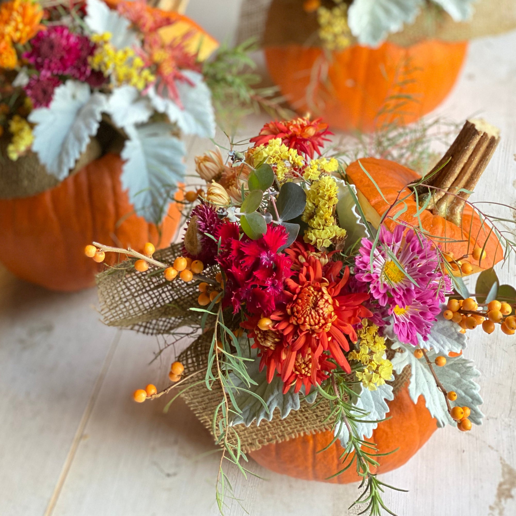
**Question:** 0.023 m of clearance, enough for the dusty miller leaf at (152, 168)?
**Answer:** No

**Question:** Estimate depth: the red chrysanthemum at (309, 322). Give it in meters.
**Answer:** About 0.390 m from the camera.

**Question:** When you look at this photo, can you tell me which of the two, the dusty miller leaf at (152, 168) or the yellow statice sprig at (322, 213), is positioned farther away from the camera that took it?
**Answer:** I'd go with the dusty miller leaf.

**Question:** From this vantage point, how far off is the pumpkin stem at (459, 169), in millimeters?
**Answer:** Around 451 mm.

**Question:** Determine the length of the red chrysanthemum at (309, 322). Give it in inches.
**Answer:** My estimate is 2.8 in.

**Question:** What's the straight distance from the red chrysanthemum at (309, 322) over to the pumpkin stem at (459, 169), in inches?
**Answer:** That's roughly 5.4 in.

